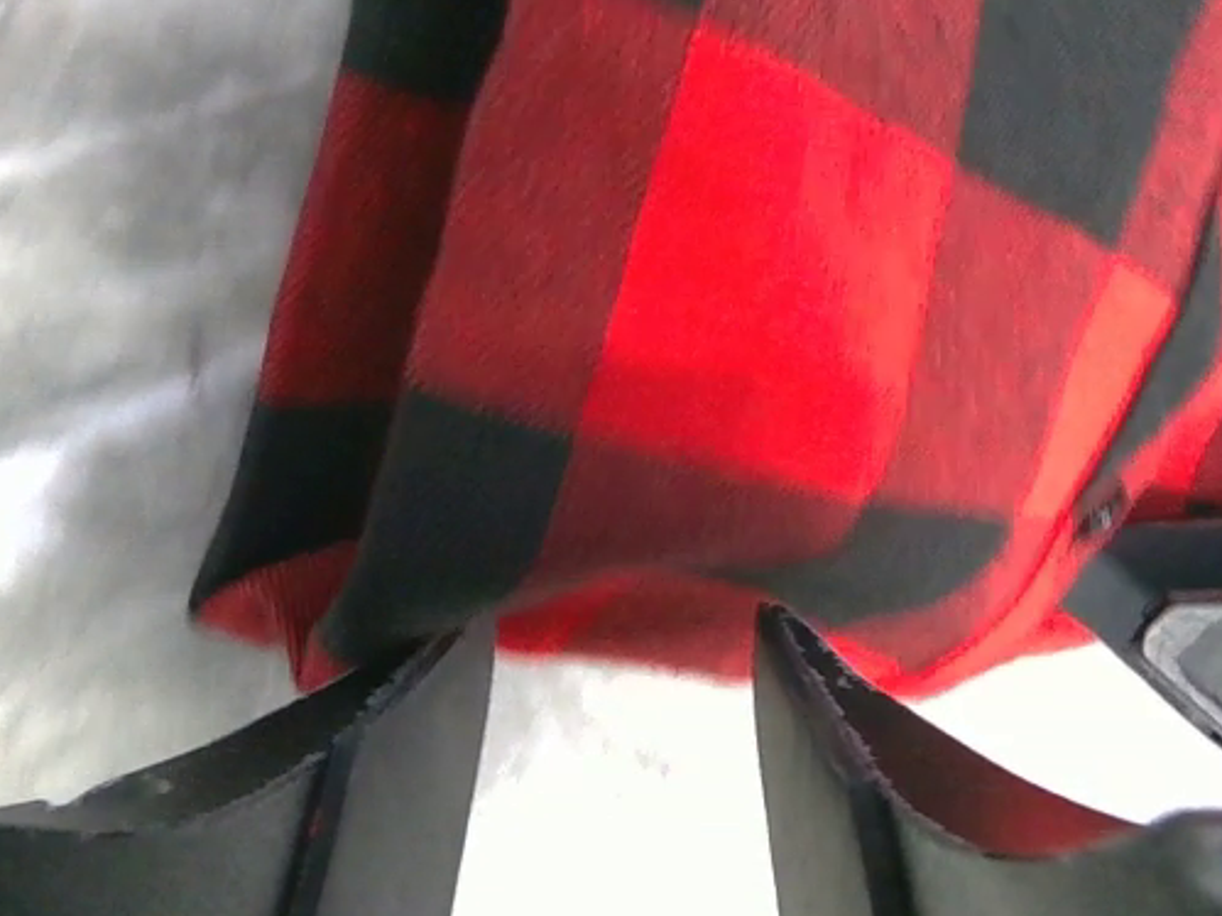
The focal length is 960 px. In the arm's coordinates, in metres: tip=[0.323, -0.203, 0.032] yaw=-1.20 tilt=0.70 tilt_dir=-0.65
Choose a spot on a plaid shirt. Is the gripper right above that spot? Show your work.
Plaid shirt: at (826, 265)
Spot straight below the gripper: (619, 619)
Gap right in the image ≈ 0.011 m
Gap up in the image ≈ 0.060 m
Image right, in the arm's axes = (cos(yaw), sin(yaw)) = (cos(-1.20), sin(-1.20)) = (0.362, -0.932)
Image up, in the arm's axes = (-sin(yaw), cos(yaw)) = (0.932, 0.362)
Move = gap right × image right + gap up × image up = 0.011 × (0.362, -0.932) + 0.060 × (0.932, 0.362) = (0.060, 0.011) m
New position = tip + move = (0.323, -0.203) + (0.060, 0.011) = (0.383, -0.192) m
Length of the move = √(0.060² + 0.011²) = 0.061 m
Lined up (within 0.02 m)? 0.061 ≥ 0.02, so no
